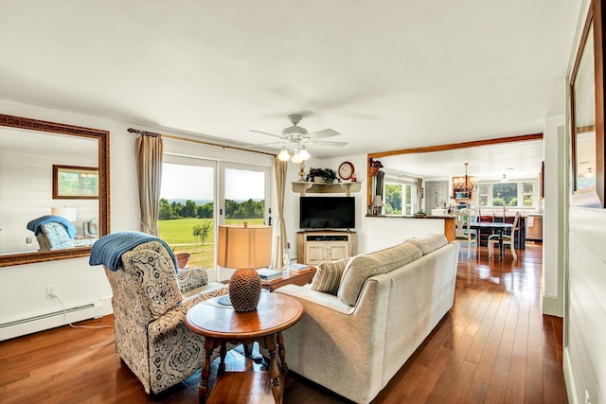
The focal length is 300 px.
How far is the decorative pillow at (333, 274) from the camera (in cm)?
217.4
